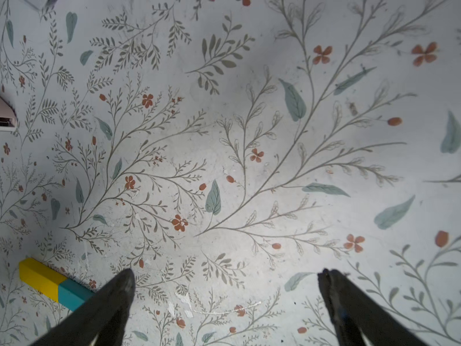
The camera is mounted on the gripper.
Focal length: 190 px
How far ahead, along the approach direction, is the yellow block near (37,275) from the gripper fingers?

~13 centimeters.

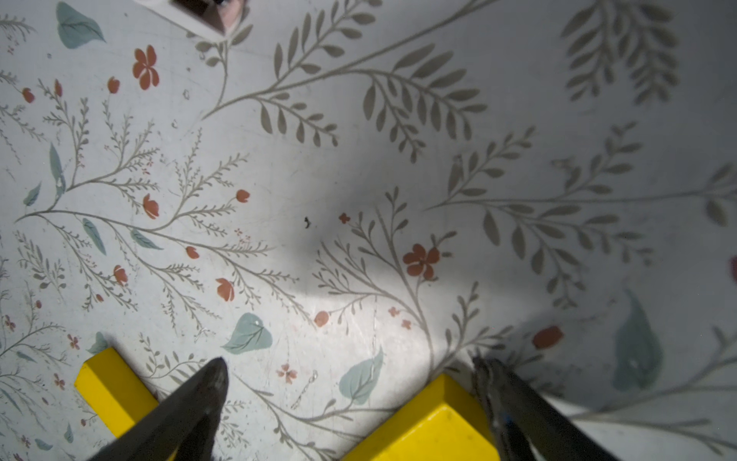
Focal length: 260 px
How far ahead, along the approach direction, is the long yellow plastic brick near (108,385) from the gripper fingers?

~4 centimeters.

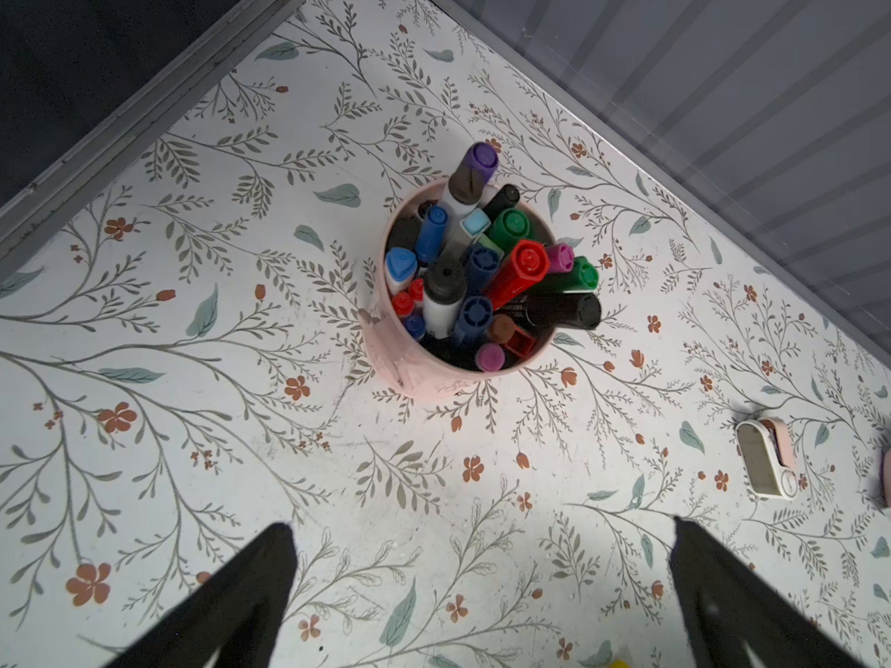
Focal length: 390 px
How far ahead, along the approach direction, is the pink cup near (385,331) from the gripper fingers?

~9 centimeters.

